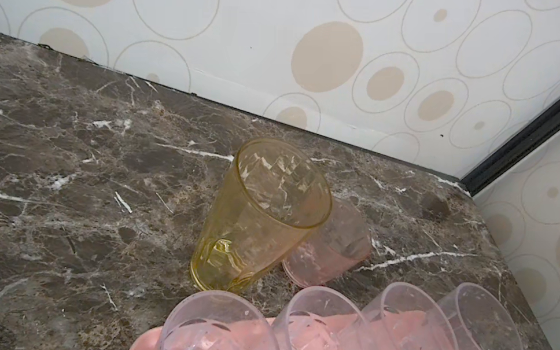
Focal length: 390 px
Input: How much distance separates the camera from the spot at (273, 177) in m? Number only.
Output: 0.327
Input: Out of the spot at (364, 292) and the spot at (52, 346), which one is the farther away?
Output: spot at (364, 292)
Input: the spot at (67, 264) or the spot at (323, 6) nearer to camera
Output: spot at (67, 264)
Input: please estimate depth for the spot at (190, 316)
(Unit: m) Number only.
Output: 0.264
Input: What is the depth value of the spot at (545, 85) in m? Number only.
Output: 0.695
Input: Please compute the straight-line distance between the spot at (190, 316) and the spot at (364, 292). (Unit: m) Number only.
Output: 0.264
